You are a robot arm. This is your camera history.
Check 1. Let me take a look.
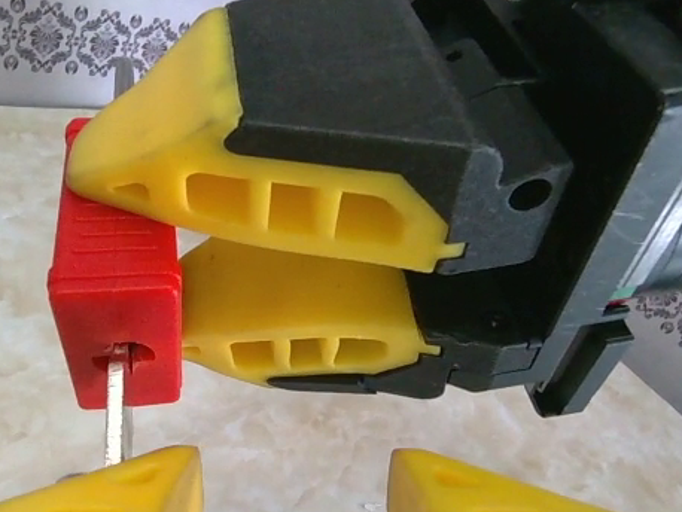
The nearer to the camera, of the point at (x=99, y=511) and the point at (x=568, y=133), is the point at (x=99, y=511).
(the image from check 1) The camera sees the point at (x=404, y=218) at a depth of 86 mm.
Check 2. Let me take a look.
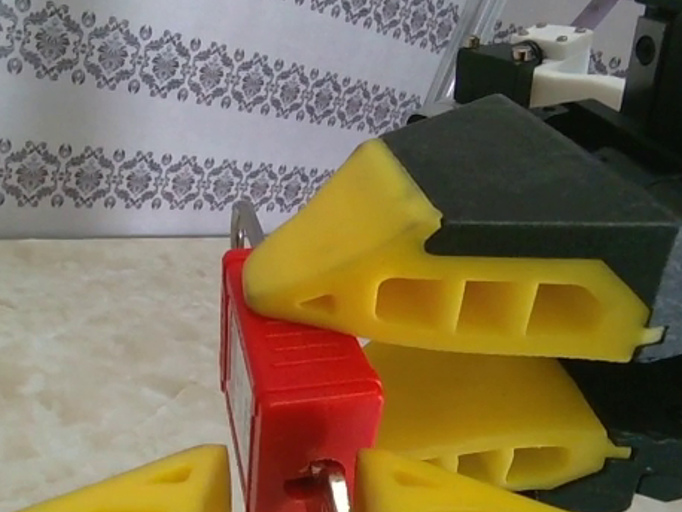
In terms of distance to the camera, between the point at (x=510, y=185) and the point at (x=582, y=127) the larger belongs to the point at (x=582, y=127).
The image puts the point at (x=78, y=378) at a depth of 437 mm.
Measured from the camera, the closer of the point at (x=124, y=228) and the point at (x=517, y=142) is the point at (x=517, y=142).
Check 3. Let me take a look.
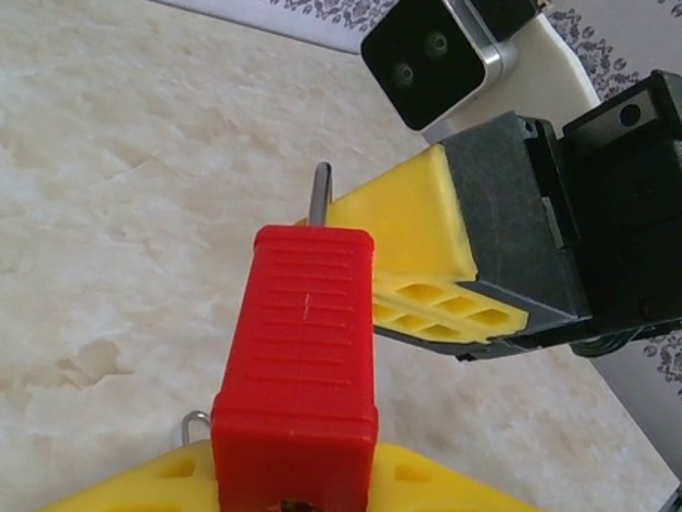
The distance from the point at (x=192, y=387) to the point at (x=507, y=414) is 317 mm.
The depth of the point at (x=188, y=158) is 508 mm.
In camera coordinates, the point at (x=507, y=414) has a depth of 554 mm.
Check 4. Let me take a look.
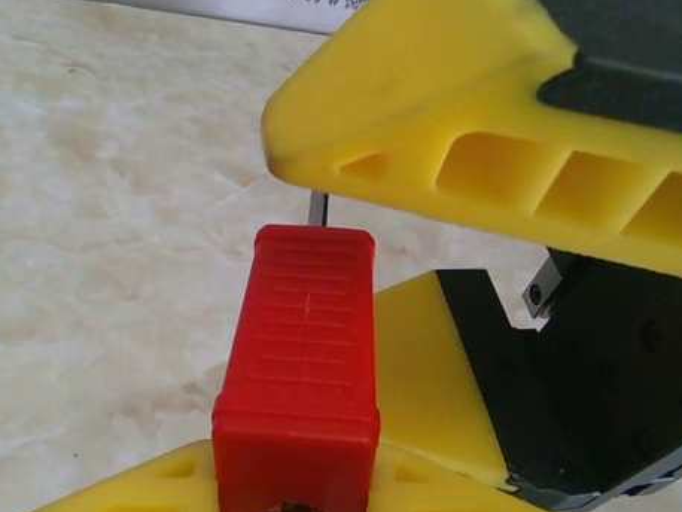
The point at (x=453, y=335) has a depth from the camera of 152 mm.
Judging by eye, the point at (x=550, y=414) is 144 mm from the camera.
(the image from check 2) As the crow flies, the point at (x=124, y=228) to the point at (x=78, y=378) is 269 mm.
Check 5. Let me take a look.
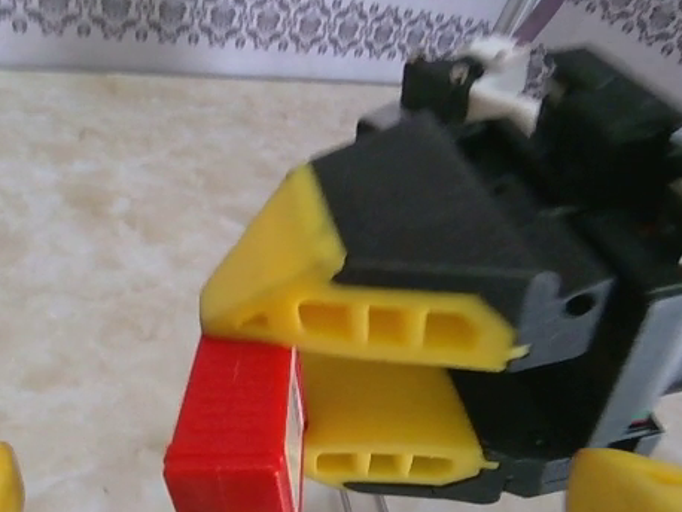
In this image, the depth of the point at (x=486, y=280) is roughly 103 mm.
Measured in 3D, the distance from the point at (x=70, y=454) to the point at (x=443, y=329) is 253 mm.
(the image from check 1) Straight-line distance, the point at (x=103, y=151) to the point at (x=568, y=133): 72 mm.
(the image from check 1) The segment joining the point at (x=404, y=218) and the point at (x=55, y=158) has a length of 515 mm.
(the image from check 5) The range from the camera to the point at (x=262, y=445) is 97 mm.
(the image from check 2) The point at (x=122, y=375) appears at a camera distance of 460 mm.
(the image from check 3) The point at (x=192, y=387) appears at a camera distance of 365 mm.
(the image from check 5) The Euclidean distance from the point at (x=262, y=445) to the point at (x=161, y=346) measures 285 mm.
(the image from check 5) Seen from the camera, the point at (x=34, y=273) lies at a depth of 368 mm.
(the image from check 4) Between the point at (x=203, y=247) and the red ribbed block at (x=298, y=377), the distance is 336 mm.
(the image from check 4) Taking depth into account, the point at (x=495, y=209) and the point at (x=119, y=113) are 439 mm apart.
